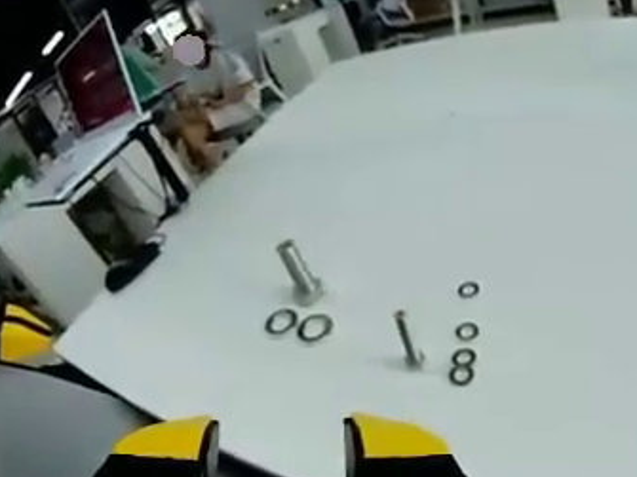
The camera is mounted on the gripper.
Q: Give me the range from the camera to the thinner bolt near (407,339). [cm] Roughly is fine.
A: Approx. 28 cm
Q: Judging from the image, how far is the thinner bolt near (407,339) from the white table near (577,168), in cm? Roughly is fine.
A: Approx. 31 cm
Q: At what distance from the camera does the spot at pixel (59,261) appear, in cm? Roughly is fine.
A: Approx. 208 cm
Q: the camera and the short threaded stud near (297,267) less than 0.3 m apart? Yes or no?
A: No
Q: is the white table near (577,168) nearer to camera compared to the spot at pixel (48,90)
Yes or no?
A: Yes
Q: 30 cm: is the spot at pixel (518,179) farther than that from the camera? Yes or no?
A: Yes
